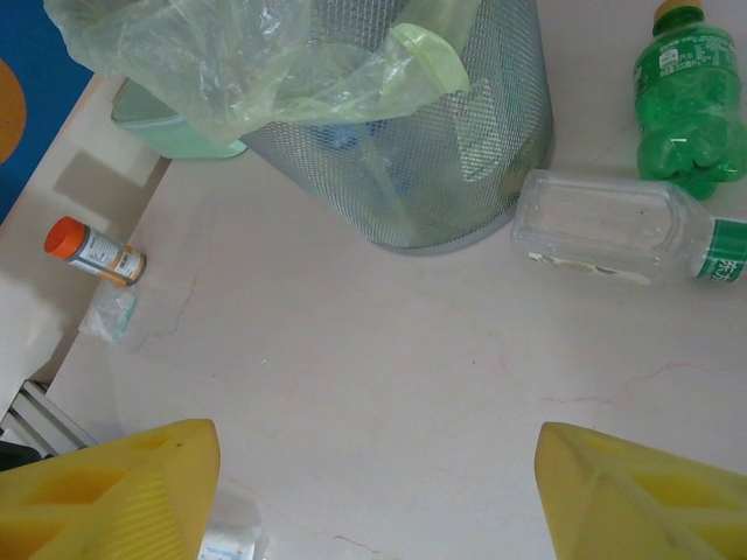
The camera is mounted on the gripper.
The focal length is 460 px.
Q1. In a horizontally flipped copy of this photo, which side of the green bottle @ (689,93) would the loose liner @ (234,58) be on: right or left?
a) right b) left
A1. a

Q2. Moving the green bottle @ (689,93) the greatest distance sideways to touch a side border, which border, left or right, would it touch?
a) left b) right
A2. a

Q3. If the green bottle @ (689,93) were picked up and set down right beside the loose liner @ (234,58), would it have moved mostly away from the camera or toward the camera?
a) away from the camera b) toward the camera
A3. b

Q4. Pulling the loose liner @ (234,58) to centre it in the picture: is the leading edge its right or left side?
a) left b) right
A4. b

